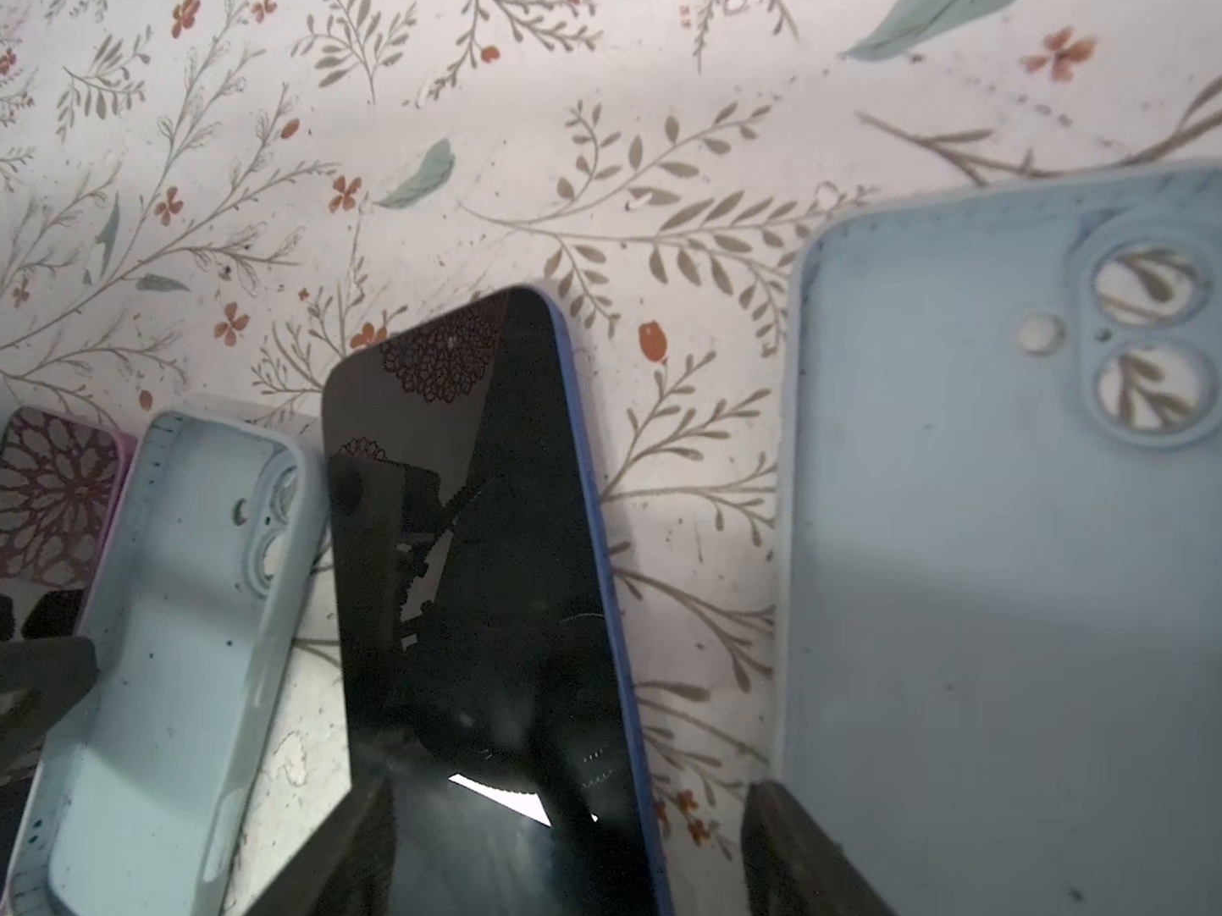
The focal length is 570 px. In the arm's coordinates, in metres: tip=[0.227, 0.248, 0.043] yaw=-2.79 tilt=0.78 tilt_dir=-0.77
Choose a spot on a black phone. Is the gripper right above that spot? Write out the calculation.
Black phone: pixel (488, 682)
Where the gripper would land: (607, 781)
Error right in the picture ≈ -0.028 m
Error up in the picture ≈ 0.018 m
Picture right, in the arm's axes = (cos(yaw), sin(yaw)) = (cos(-2.79), sin(-2.79)) = (-0.939, -0.344)
Picture up, in the arm's axes = (-sin(yaw), cos(yaw)) = (0.344, -0.939)
Move = error right × picture right + error up × picture up = -0.028 × (-0.939, -0.344) + 0.018 × (0.344, -0.939) = (0.032, -0.007) m
Goal = tip + move = (0.227, 0.248) + (0.032, -0.007) = (0.259, 0.241) m
Length of the move = √(0.032² + (-0.007)²) = 0.033 m
Lined up (within 0.02 m)? 0.033 ≥ 0.02, so no
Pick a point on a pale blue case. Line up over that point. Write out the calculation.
Pale blue case: pixel (1064, 637)
Where the gripper would land: (607, 781)
Error right in the picture ≈ 0.080 m
Error up in the picture ≈ 0.027 m
Picture right, in the arm's axes = (cos(yaw), sin(yaw)) = (cos(-2.79), sin(-2.79)) = (-0.939, -0.344)
Picture up, in the arm's axes = (-sin(yaw), cos(yaw)) = (0.344, -0.939)
Move = error right × picture right + error up × picture up = 0.080 × (-0.939, -0.344) + 0.027 × (0.344, -0.939) = (-0.066, -0.053) m
Goal = tip + move = (0.227, 0.248) + (-0.066, -0.053) = (0.161, 0.195) m
Length of the move = √((-0.066)² + (-0.053)²) = 0.085 m
Lined up before moving (within 0.02 m)? 0.085 ≥ 0.02, so no
